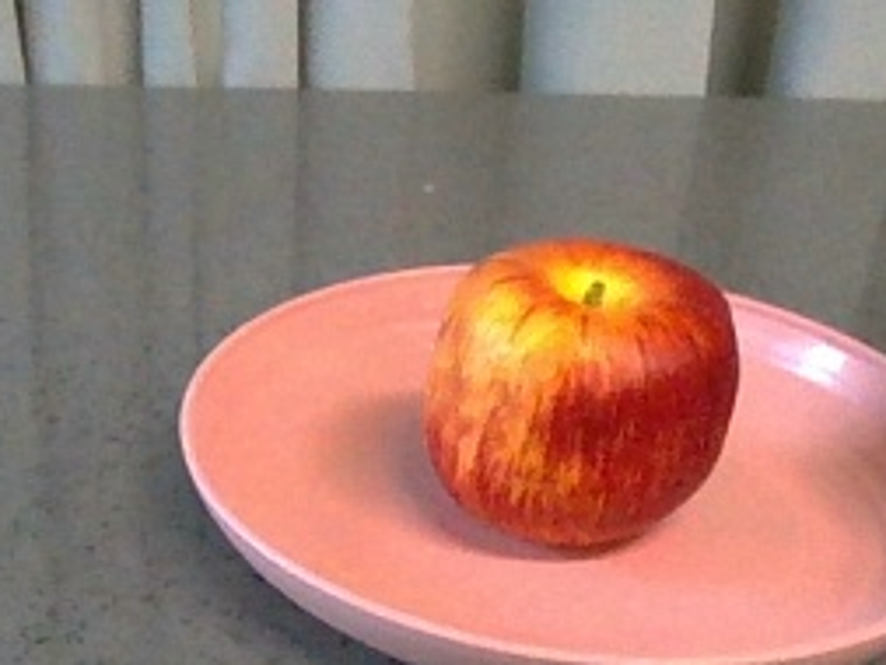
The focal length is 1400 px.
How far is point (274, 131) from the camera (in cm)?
66.6
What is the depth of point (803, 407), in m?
0.378
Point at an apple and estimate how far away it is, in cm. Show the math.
Pixel: (579, 390)
Edge pixels: (431, 357), (727, 431)
Size in the image = sqrt((727 - 431)^2 + (431 - 357)^2) = 305 px
Real size: about 6.8 cm
Distance from the camera = focal length * real size / size in the image = 1400 * 6.8 / 305 = 31.2 cm
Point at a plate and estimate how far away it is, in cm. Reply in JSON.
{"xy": [800, 593], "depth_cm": 31.9}
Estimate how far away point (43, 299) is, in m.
0.477
